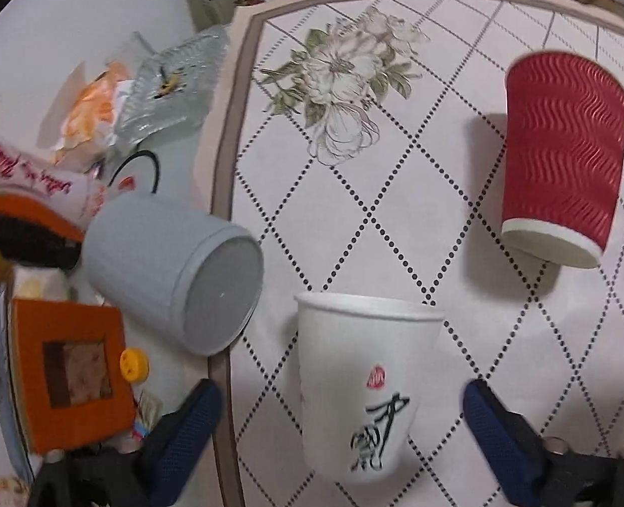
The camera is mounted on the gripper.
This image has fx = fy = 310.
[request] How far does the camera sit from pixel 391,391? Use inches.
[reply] 4.3 in
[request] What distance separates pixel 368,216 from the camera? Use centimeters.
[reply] 18.7 cm
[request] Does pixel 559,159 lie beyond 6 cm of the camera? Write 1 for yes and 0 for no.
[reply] 1
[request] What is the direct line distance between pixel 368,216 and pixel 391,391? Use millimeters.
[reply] 110 mm
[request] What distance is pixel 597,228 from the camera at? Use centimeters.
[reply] 9.5 cm
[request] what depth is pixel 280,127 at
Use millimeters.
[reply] 223 mm
